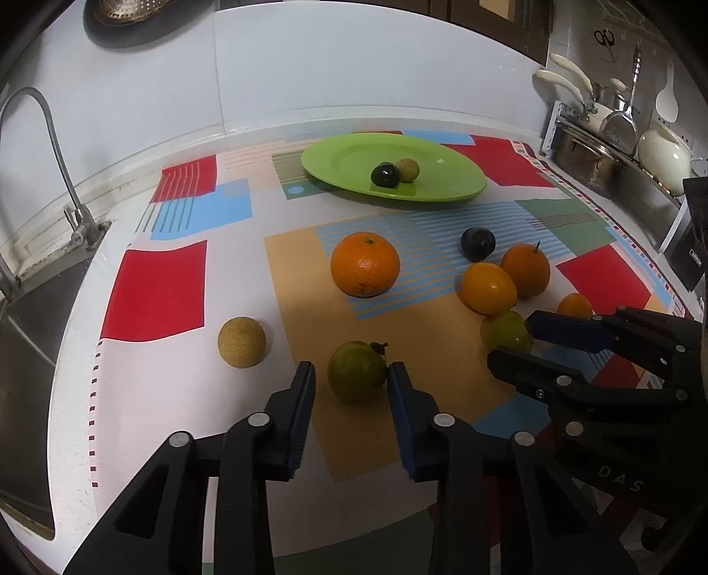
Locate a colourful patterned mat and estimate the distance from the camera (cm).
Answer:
[159,288], 16.5 cm

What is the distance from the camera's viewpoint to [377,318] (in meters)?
0.159

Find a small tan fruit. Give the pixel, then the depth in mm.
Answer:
[407, 169], 255 mm

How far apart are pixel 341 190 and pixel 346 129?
178 millimetres

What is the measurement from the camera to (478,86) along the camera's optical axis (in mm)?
357

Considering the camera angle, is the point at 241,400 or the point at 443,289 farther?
the point at 443,289

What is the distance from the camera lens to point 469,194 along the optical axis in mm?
229

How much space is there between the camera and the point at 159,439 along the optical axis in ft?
0.327

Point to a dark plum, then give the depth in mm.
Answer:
(385, 175), 239 mm

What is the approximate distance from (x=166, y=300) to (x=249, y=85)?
31.7 cm

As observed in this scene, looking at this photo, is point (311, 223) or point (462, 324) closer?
point (462, 324)

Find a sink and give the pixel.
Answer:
(26, 335)

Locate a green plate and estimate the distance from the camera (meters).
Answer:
(442,186), 0.263 meters

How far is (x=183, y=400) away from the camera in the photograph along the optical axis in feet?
0.385

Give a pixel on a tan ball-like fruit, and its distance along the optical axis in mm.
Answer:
(241, 340), 123 mm

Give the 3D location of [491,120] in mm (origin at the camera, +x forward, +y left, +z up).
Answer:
(423, -295, 378)

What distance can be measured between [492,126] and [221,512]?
64.6 cm

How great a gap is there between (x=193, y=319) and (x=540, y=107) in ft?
2.555

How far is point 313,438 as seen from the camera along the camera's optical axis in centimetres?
11.3

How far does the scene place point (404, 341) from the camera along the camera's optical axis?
14.8 centimetres

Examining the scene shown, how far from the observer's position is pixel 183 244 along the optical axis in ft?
0.665

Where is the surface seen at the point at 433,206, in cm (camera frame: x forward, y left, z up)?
(24.7, -8.1, 9.2)

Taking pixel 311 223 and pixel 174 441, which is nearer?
pixel 174 441
